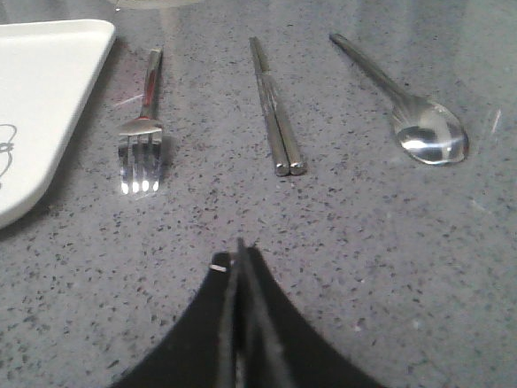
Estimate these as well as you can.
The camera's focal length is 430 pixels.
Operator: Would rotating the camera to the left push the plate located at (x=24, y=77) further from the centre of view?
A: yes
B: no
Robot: B
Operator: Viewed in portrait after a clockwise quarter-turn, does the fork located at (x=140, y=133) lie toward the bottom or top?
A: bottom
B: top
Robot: B
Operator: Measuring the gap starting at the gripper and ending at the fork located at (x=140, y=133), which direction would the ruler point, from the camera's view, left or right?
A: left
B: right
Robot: A
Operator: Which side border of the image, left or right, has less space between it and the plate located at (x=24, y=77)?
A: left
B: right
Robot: A
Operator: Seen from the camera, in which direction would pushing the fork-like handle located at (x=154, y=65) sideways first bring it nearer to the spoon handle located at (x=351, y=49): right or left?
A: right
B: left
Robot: A
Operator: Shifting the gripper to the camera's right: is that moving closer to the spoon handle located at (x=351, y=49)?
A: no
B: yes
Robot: B
